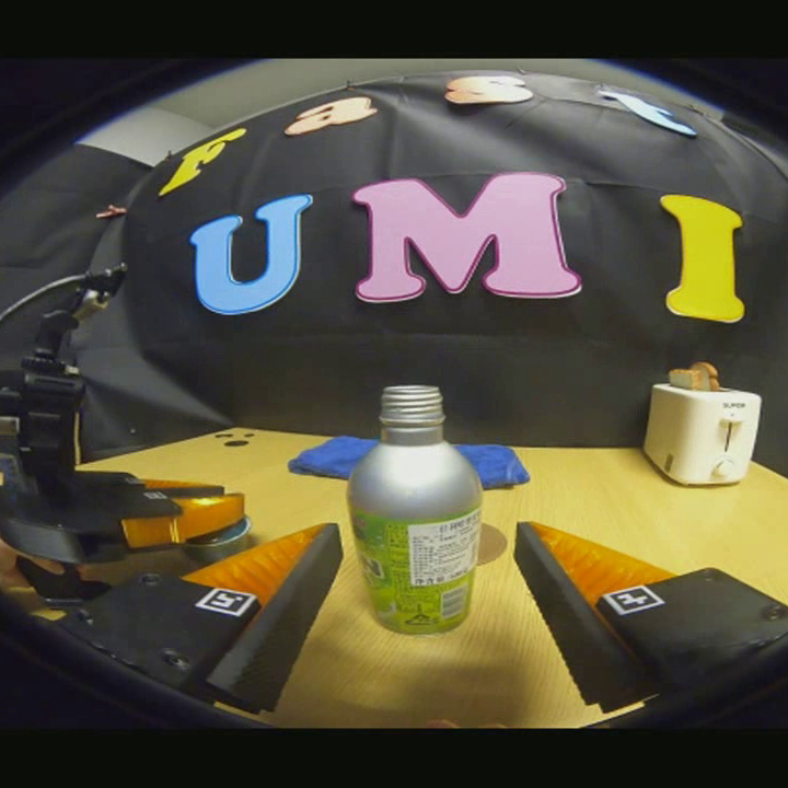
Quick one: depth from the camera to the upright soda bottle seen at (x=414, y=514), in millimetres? 164 millimetres
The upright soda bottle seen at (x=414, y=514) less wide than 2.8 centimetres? No
